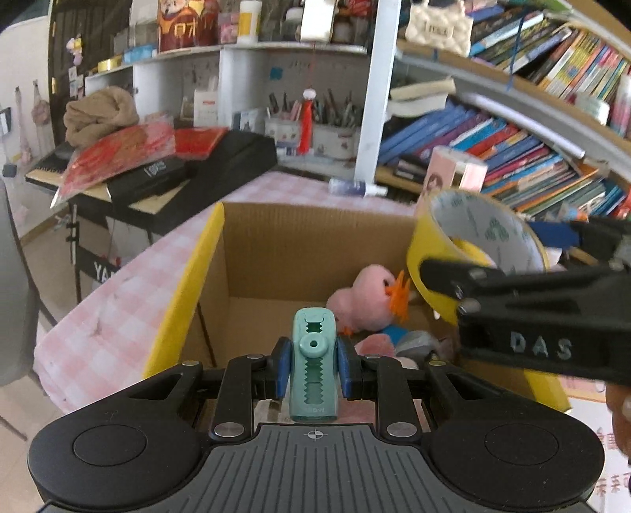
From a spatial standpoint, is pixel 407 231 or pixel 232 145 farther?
pixel 232 145

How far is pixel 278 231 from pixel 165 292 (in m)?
0.161

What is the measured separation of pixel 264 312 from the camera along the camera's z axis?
0.310 meters

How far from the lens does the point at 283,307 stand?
318mm

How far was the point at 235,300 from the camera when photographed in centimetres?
31.7

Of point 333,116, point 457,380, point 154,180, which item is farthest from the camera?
point 333,116

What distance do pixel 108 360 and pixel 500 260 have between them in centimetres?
35.7

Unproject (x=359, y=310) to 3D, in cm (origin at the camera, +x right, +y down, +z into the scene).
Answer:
(3.7, 3.4, 26.0)

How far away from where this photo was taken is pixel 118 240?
109.2 cm

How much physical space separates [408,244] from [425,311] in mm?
95

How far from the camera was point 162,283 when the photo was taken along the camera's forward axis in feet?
1.067

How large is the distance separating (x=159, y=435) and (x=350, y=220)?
24.1 centimetres

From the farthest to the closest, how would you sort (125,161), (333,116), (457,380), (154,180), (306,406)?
(333,116) > (125,161) > (154,180) > (306,406) > (457,380)

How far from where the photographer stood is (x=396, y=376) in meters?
0.084

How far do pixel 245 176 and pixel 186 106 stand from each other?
0.568 metres

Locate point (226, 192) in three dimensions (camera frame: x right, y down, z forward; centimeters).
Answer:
(-17.3, -15.2, 52.8)

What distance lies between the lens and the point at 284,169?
0.666 meters

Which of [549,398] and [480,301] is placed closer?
[480,301]

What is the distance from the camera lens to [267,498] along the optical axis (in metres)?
0.040

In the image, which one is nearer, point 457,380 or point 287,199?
point 457,380

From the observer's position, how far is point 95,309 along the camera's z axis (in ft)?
0.903

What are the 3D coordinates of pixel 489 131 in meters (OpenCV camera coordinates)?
(0.363, -0.297, 0.491)

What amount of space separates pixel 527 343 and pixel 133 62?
1145 millimetres
